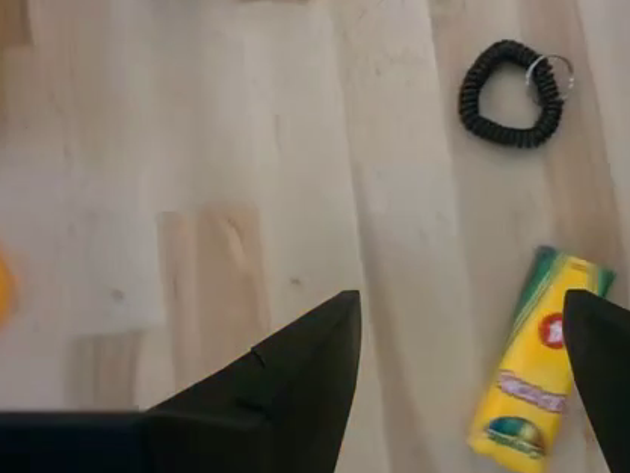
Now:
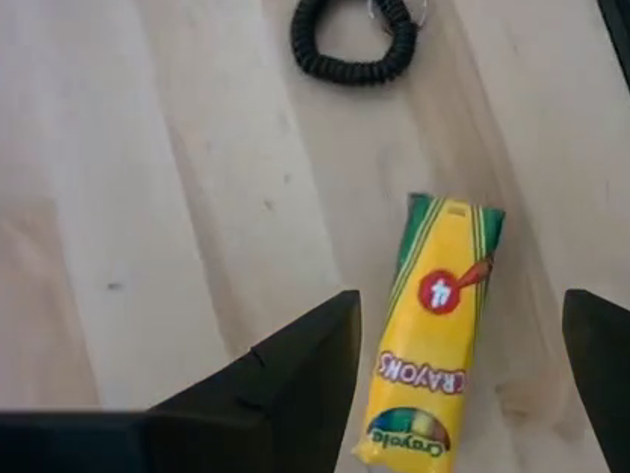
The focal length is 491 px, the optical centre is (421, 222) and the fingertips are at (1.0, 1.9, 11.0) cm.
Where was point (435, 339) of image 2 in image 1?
[547, 367]
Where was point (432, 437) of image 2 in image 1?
[534, 443]
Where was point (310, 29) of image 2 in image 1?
[476, 95]
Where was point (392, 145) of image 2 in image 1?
[526, 201]
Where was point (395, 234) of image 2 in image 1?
[518, 277]
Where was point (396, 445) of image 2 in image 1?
[504, 444]
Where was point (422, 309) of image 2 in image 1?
[540, 342]
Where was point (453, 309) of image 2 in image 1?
[565, 347]
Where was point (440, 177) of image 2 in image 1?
[560, 232]
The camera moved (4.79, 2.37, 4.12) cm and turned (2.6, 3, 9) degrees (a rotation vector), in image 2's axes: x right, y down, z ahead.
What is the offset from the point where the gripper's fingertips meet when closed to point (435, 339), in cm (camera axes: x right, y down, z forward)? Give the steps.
Match in image 1: (547, 367)
Lens distortion: small
With the camera's turn undone = (547, 367) rotated by (-2.6, -3, -9) degrees = (544, 370)
Parallax in x = 544 - 435 = 109 px
Pixels from centre = 544 - 421 = 123 px
Depth = (focal length × move right - pixels from centre × move ahead) / parallax = (491 × 4.79 - 123 × 4.12) / 109 = (2351.89 - 506.76) / 109 = 1845.13 / 109 = 16.9 cm
Right of the camera = (x - centre x) × depth / focal length = (435 - 421) × 16.9 / 491 = 0.5 cm
Down from the camera = (y - centre y) × depth / focal length = (339 - 222) × 16.9 / 491 = 4.0 cm
Offset = (right, down, depth) - fingertips = (0.5, 4.0, 16.9) - (1.0, 1.9, 11.0) = (-0.5, 2.1, 5.9) cm
Between the fingers? no
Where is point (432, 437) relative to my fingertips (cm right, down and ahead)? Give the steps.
Match in image 1: (534, 443)
Lens distortion: small
With the camera's turn undone = (534, 443) rotated by (-2.6, -3, -9) degrees = (544, 449)
Parallax in x = 544 - 432 = 112 px
Pixels from centre = 544 - 421 = 123 px
Depth = (focal length × move right - pixels from centre × move ahead) / parallax = (491 × 4.79 - 123 × 4.12) / 112 = (2351.89 - 506.76) / 112 = 1845.13 / 112 = 16.5 cm
Right of the camera = (x - centre x) × depth / focal length = (432 - 421) × 16.5 / 491 = 0.4 cm
Down from the camera = (y - centre y) × depth / focal length = (437 - 222) × 16.5 / 491 = 7.2 cm
Offset = (right, down, depth) - fingertips = (0.4, 7.2, 16.5) - (1.0, 1.9, 11.0) = (-0.6, 5.3, 5.5) cm
Between the fingers? no
